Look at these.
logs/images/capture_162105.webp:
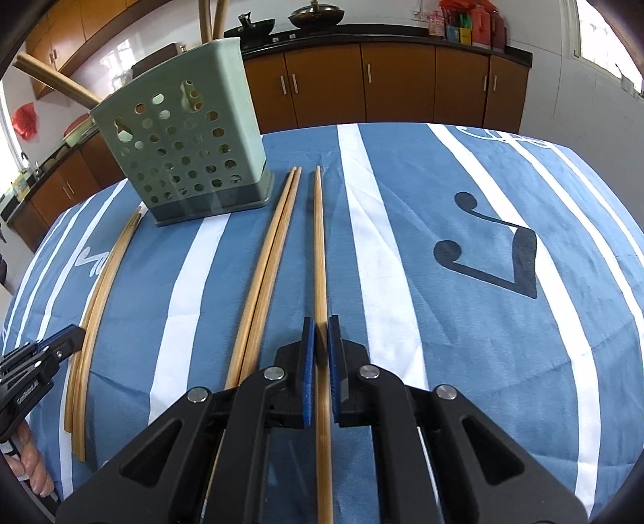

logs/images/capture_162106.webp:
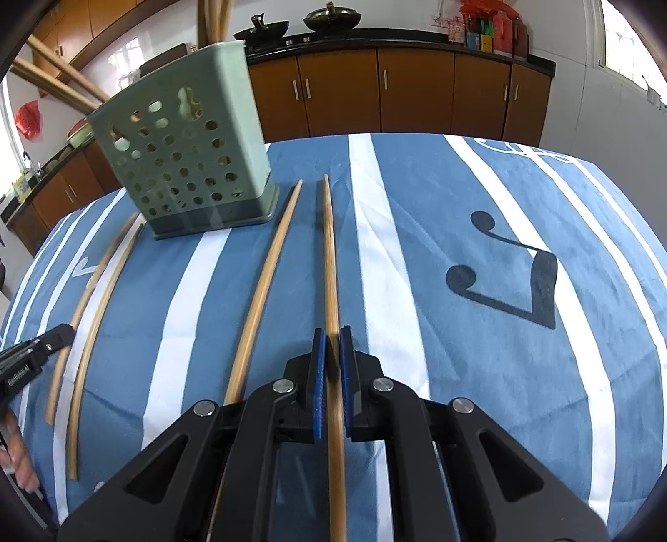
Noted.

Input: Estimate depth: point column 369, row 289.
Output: approx. 15.0 cm
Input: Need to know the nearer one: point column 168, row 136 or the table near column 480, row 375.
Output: the table near column 480, row 375
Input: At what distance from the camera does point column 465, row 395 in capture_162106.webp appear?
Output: approx. 10.3 cm
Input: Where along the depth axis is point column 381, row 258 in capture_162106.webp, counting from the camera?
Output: approx. 16.5 cm
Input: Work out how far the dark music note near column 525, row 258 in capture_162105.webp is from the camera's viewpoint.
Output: approx. 13.9 cm
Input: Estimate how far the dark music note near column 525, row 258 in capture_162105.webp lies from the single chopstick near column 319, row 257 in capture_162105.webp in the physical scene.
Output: approx. 15.4 cm
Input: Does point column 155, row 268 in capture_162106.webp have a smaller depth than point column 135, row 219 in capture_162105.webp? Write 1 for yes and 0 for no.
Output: 1
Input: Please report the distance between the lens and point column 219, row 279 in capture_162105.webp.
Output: approx. 16.2 cm
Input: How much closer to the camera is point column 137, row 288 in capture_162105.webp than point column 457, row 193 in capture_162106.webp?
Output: 4.0 cm
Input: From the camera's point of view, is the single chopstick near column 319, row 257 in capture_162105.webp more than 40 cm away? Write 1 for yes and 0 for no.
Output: 0
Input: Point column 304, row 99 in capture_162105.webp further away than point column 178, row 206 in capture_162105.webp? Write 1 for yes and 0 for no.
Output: 1
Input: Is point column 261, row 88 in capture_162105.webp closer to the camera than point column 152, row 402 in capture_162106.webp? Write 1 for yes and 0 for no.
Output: 0
